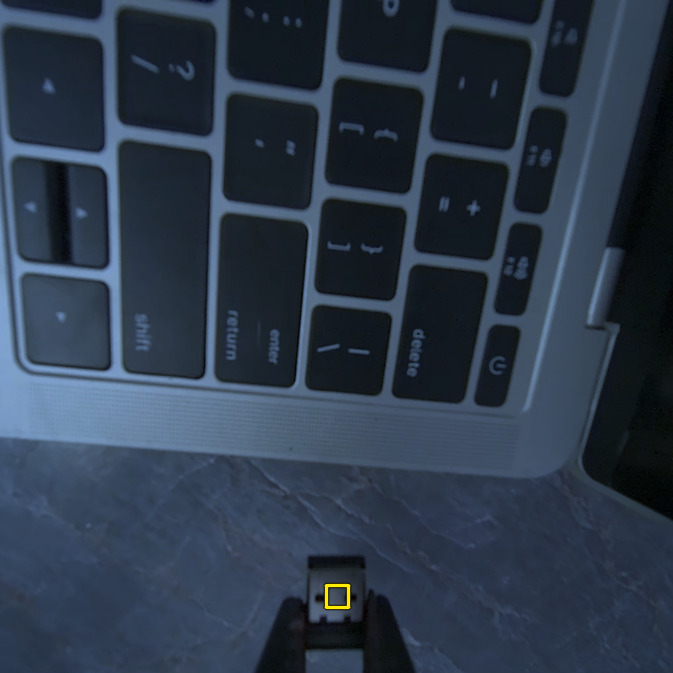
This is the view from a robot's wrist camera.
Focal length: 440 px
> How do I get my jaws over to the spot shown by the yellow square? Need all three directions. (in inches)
The fingertips need to go 0.1 inches to the right, 0.4 inches up and 0.0 inches back.
